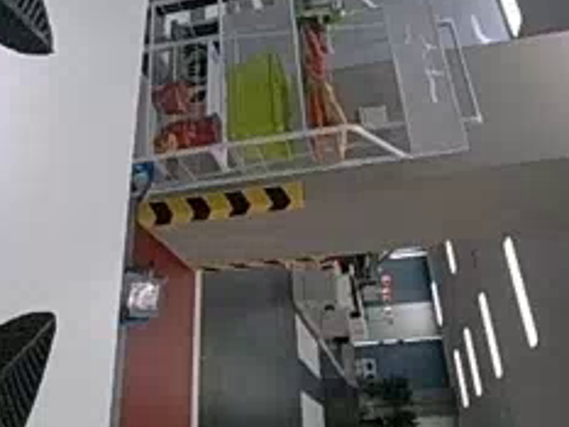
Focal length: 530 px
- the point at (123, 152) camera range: 641 mm
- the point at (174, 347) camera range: 2907 mm
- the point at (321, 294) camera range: 7479 mm
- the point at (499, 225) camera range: 2780 mm
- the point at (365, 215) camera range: 2613 mm
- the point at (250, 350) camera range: 4493 mm
